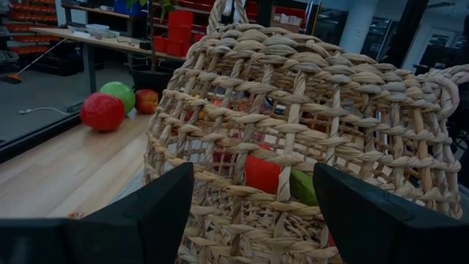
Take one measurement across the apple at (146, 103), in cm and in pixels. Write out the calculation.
Actual size ~ 6.4 cm
Endpoints: (146, 89), (146, 114)
Size in the image = 114 - 89 = 25 px
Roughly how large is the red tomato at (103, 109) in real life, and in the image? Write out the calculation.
Actual size ~ 7.4 cm
Endpoints: (97, 129), (108, 95)
Size in the image = sqrt((108 - 97)**2 + (129 - 95)**2) = 36 px
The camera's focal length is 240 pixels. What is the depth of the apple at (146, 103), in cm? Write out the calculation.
Depth = focal length * actual size / size in the image = 240 * 6.4 / 25 = 61.4 cm
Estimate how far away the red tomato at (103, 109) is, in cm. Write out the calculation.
Depth = focal length * actual size / size in the image = 240 * 7.4 / 36 = 49.3 cm
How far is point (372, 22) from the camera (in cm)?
396.2
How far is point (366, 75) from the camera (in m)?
0.16
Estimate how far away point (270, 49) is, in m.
0.17
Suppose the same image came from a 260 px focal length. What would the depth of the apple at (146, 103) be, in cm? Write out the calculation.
Depth = focal length * actual size / size in the image = 260 * 6.4 / 25 = 66.6 cm
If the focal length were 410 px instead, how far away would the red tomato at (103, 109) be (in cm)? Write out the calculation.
Depth = focal length * actual size / size in the image = 410 * 7.4 / 36 = 84.3 cm
